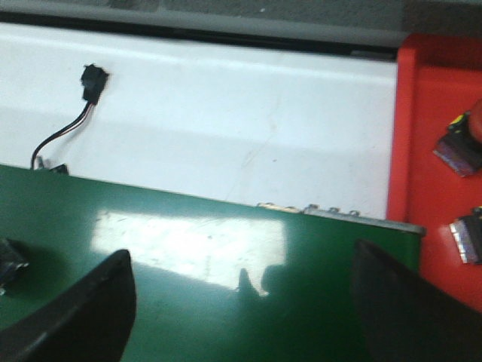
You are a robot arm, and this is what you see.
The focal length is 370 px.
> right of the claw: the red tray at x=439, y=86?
yes
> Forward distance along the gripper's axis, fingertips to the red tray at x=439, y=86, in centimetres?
24.8 centimetres
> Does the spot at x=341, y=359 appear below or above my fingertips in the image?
below
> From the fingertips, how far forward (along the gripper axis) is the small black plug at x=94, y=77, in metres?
0.285 metres
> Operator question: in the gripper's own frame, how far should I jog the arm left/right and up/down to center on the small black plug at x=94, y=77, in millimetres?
left by 150 millimetres and up by 29 millimetres
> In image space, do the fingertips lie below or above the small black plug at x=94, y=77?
below
